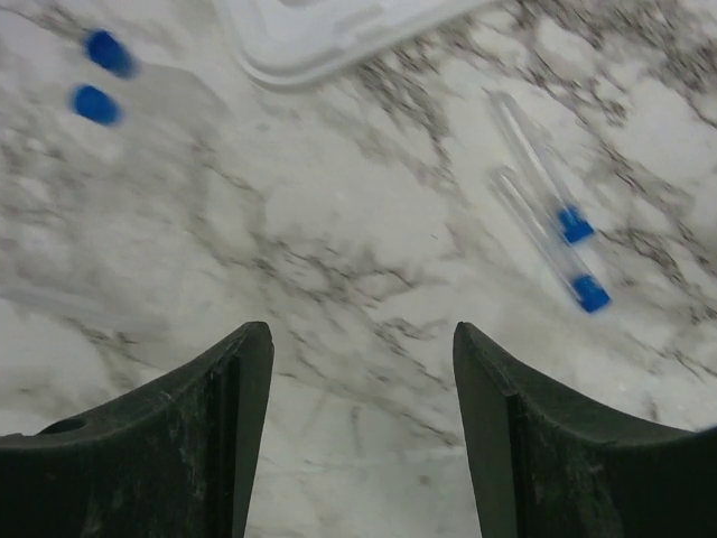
Compute the distance along the gripper's forward axis from the finger tips to the white lid @ (300, 38). Reply in plain English.
Answer: That'd be 17.6 centimetres.
What's the remaining forward stroke to the small blue cap @ (590, 294)? Reply in plain English.
Answer: Something like 5.9 centimetres.
In which lateral direction, left or right, does the white lid @ (300, 38) sit relative to the gripper? Reply in plain English.
Answer: The answer is left.
Need the left-right offset of the small blue cap @ (590, 294) wrt the fingertips. Reply in plain English.
Answer: Maybe 10.7 centimetres to the right.
